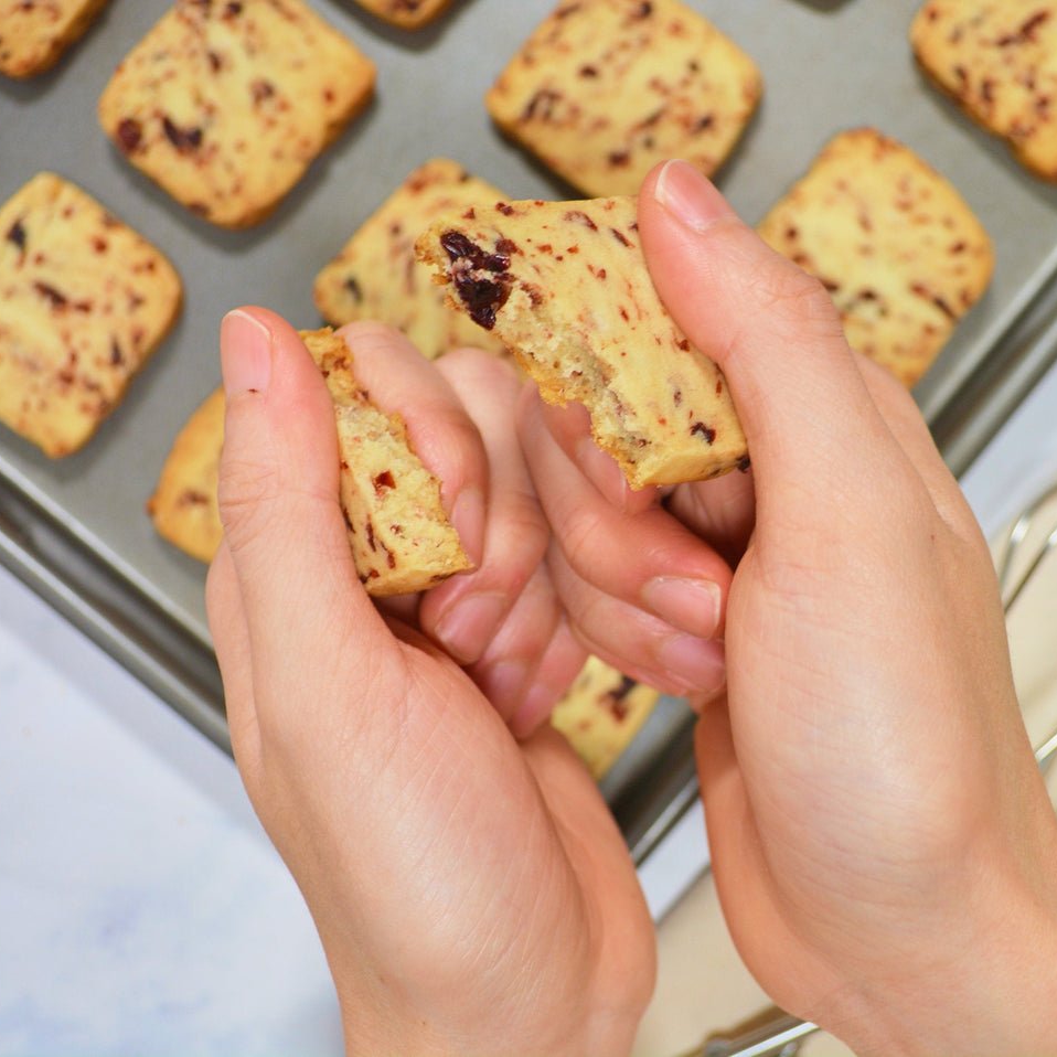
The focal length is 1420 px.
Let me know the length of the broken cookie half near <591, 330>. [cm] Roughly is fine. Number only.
5
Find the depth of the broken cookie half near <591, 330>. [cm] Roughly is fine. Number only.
19
